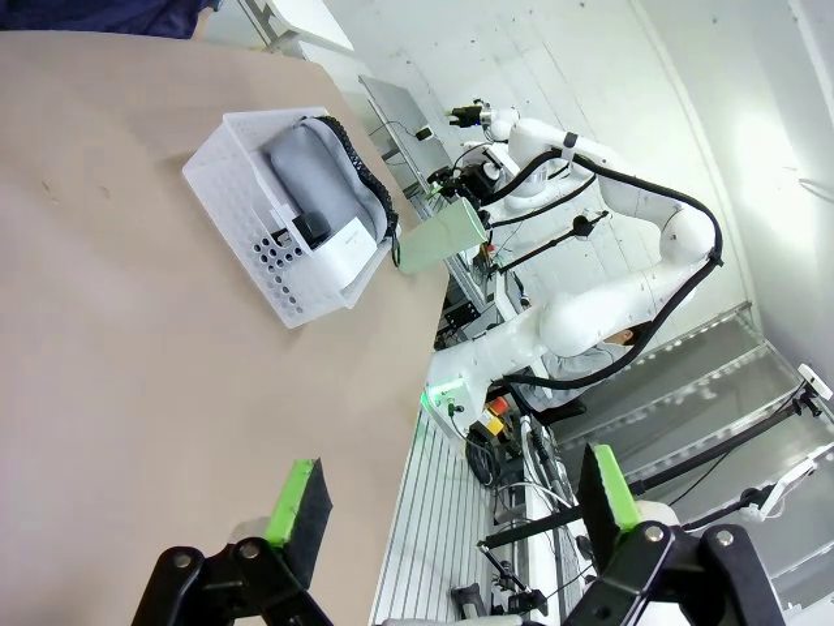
Edge to edge, the cup at x=443, y=235 spans 7.9cm.
Going straight from the grey case at x=314, y=176 to the cup at x=443, y=235 covers 31.2cm.
Based on the photo, the length of the cup at x=443, y=235 is estimated at 16.8cm.
Out of the grey case at x=314, y=176 and the basket at x=262, y=249, the one further from the camera is the grey case.
When the white box at x=345, y=249 and the cup at x=443, y=235 are compared by camera distance, the farther is the cup.
